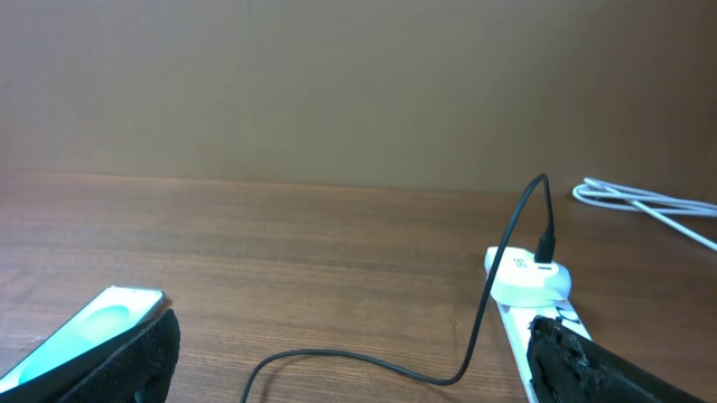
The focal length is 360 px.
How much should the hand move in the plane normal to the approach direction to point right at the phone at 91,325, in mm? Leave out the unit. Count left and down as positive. (+243, +170)
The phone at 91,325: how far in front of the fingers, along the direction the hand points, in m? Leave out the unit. 0.179
